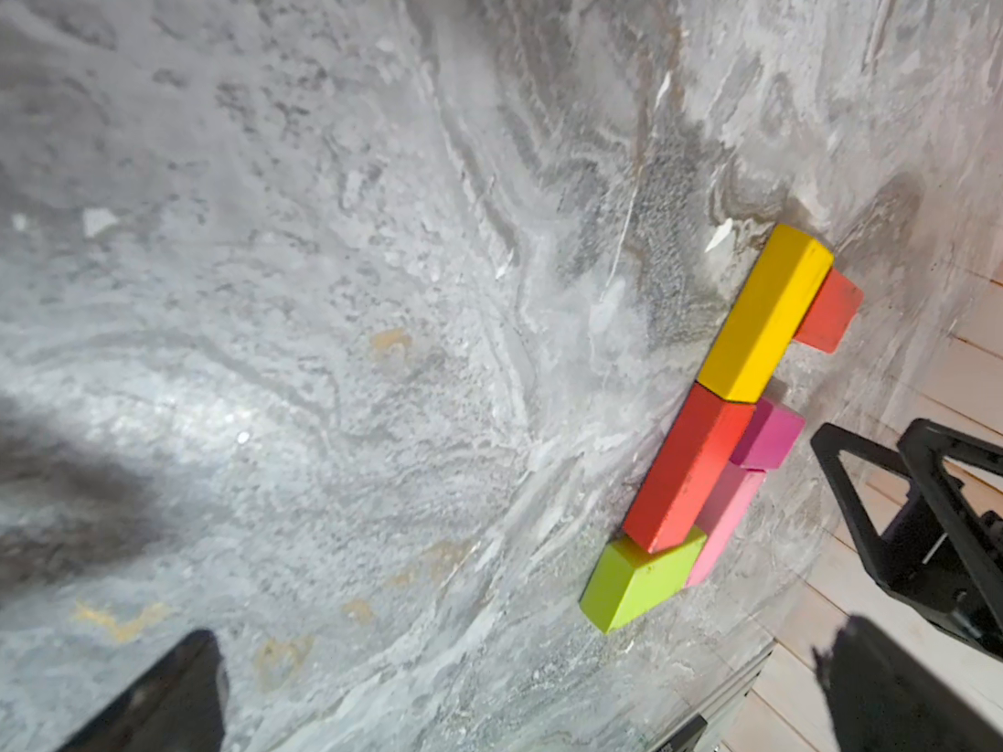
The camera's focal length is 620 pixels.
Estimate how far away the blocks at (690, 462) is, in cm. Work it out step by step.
Actual size ≈ 6.0 cm
Edge pixels: (645, 551), (723, 400)
Apparent size = √((723 − 645)² + (551 − 400)²) = 170 px
Distance from the camera = focal length × actual size ÷ apparent size = 620 × 6.0 ÷ 170 = 21.9 cm
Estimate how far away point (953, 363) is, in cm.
68.0
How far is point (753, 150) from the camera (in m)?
0.178
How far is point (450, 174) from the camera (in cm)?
10.9
